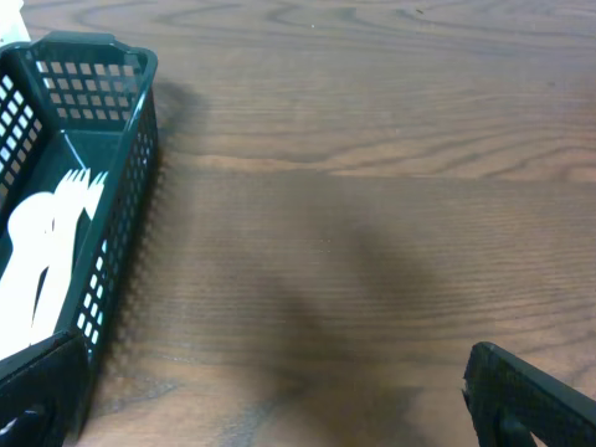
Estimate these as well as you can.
Of the spot at (81,279) and the spot at (457,317), the camera is closer to the spot at (81,279).
The depth of the spot at (491,209) is 36.0cm.
The spot at (402,265) and the spot at (457,317) are 5.4cm apart.
distance from the spot at (152,104) to the spot at (14,90) is roughly 11.2cm
The depth at the spot at (402,265) is 32.2cm.
The distance between the camera and the spot at (152,104) comes out to 31.7cm.
